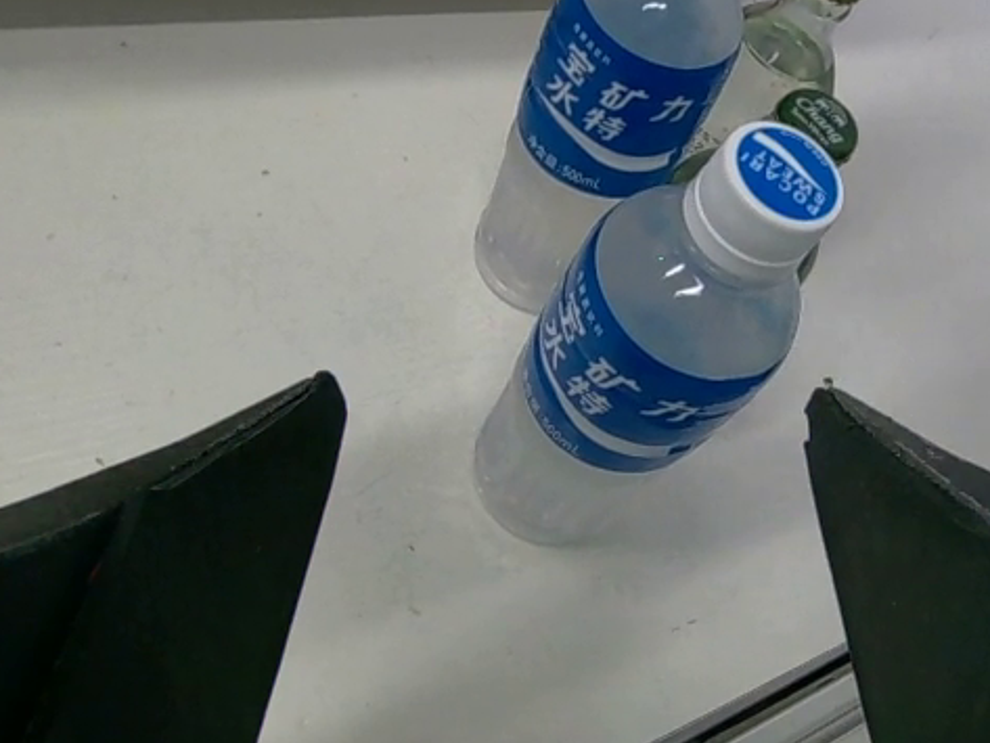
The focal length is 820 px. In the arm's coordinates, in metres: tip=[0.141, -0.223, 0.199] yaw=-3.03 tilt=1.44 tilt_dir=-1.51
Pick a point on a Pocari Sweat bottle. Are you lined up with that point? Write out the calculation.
Pocari Sweat bottle: pixel (641, 36)
Where the gripper would land if lowered straight down: (412, 603)
Offset right in the picture ~ 0.025 m
Offset up in the picture ~ 0.136 m
Picture right, in the arm's axes = (cos(yaw), sin(yaw)) = (cos(-3.03), sin(-3.03)) = (-0.994, -0.111)
Picture up, in the arm's axes = (-sin(yaw), cos(yaw)) = (0.111, -0.994)
Move = offset right * picture right + offset up * picture up = 0.025 * (-0.994, -0.111) + 0.136 * (0.111, -0.994) = (-0.010, -0.138) m
Target = tip + move = (0.141, -0.223) + (-0.010, -0.138) = (0.131, -0.361) m
Length of the move = sqrt((-0.010)**2 + (-0.138)**2) = 0.138 m
Lined up (within 0.02 m)? 0.138 >= 0.02, so no
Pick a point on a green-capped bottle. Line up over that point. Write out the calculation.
Green-capped bottle: pixel (785, 53)
Where the gripper would land if lowered straight down: (412, 603)
Offset right in the picture ~ 0.095 m
Offset up in the picture ~ 0.181 m
Picture right, in the arm's axes = (cos(yaw), sin(yaw)) = (cos(-3.03), sin(-3.03)) = (-0.994, -0.111)
Picture up, in the arm's axes = (-sin(yaw), cos(yaw)) = (0.111, -0.994)
Move = offset right * picture right + offset up * picture up = 0.095 * (-0.994, -0.111) + 0.181 * (0.111, -0.994) = (-0.074, -0.190) m
Target = tip + move = (0.141, -0.223) + (-0.074, -0.190) = (0.067, -0.413) m
Length of the move = sqrt((-0.074)**2 + (-0.190)**2) = 0.204 m
Lined up already (within 0.02 m)? 0.204 >= 0.02, so no
